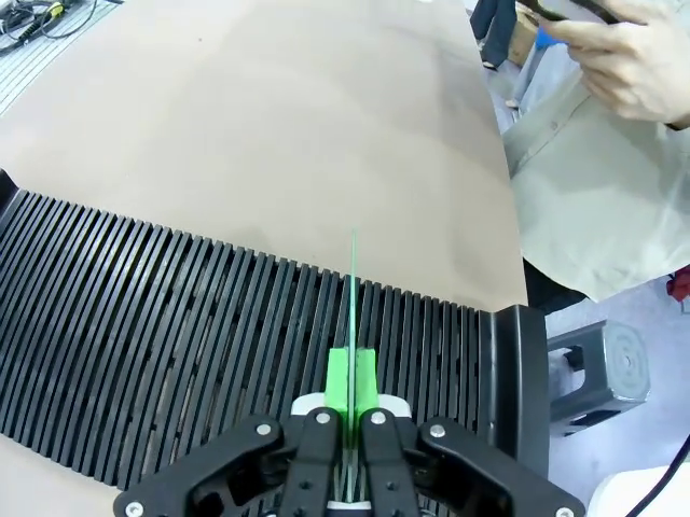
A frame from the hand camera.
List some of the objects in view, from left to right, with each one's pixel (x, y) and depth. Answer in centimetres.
1. black slotted rack: [127, 346]; 21.8 cm
2. cardboard box: [524, 33]; 235.6 cm
3. gray plastic stool: [611, 355]; 97.1 cm

